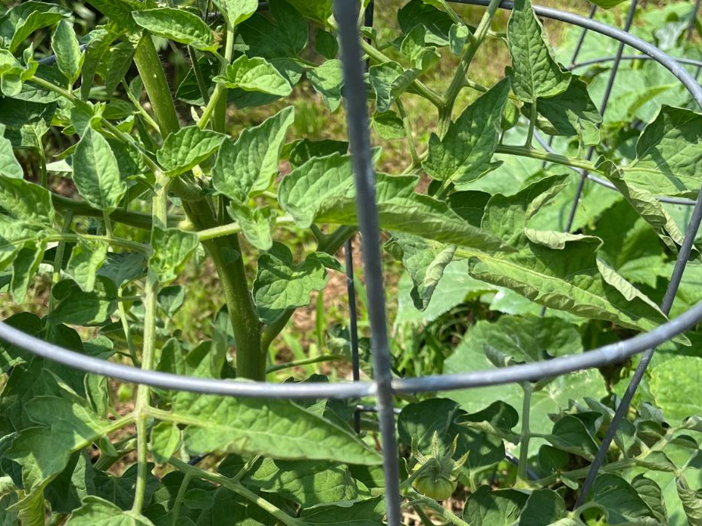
Which is farther out, the galvanized wire ring at (397, 383) or the thick green stem at (207, 219)? -> the thick green stem
Quick check: how far is the galvanized wire ring at (397, 383) from the thick green stem at (207, 219) (centimetres)? A rough figure will do. -> 18 centimeters
